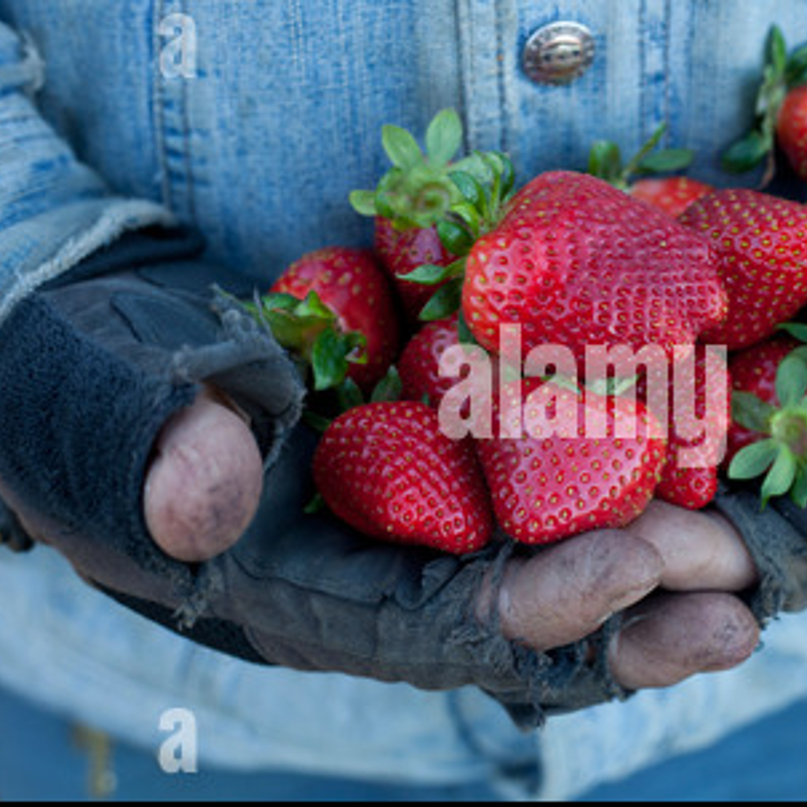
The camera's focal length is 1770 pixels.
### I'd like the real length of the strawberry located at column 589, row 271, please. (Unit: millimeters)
about 49 mm

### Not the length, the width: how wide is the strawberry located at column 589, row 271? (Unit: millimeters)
about 35 mm

